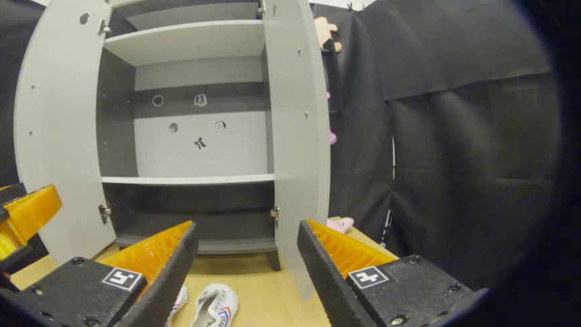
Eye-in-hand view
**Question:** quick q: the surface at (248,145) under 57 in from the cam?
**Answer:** yes

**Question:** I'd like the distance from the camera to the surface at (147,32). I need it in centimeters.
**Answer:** roughly 37 cm

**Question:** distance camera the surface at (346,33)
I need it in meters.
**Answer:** roughly 1.03 m

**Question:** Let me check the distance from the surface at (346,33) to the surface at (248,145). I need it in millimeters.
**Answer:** roughly 993 mm

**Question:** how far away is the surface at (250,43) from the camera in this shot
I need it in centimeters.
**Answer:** roughly 57 cm

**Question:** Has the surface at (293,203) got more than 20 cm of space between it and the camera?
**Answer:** yes

